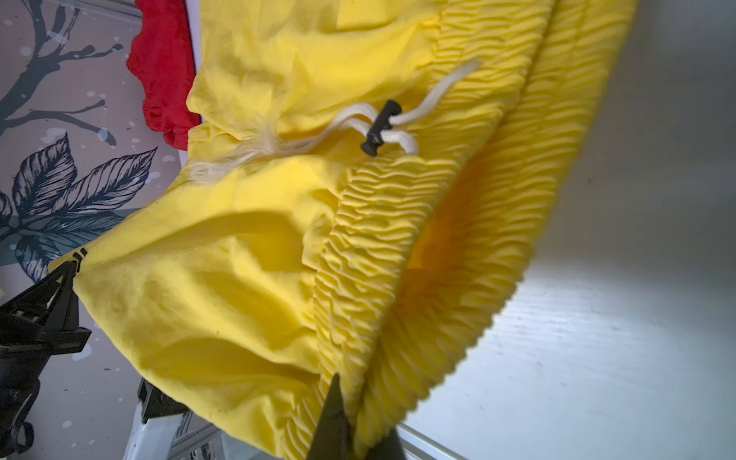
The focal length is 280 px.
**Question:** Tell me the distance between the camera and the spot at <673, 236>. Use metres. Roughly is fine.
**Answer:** 0.11 m

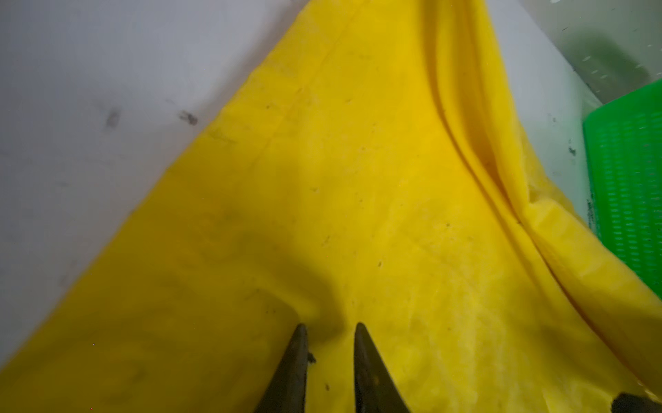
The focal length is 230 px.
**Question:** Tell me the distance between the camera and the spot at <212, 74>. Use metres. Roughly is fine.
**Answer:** 0.10 m

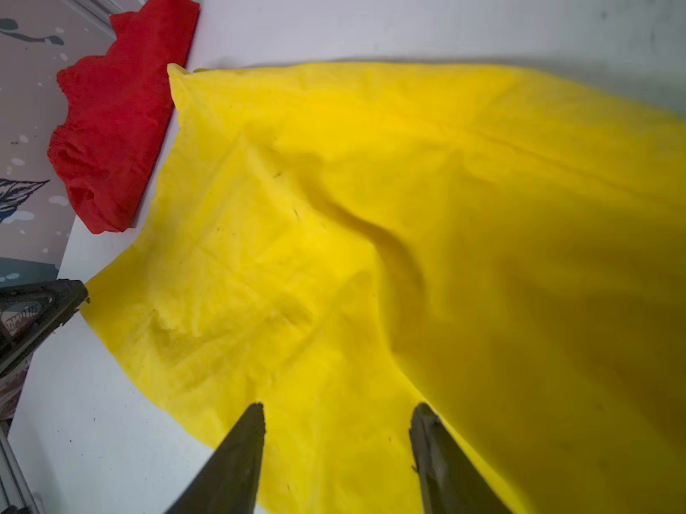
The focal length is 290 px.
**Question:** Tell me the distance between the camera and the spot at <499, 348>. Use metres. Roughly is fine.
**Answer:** 0.14 m

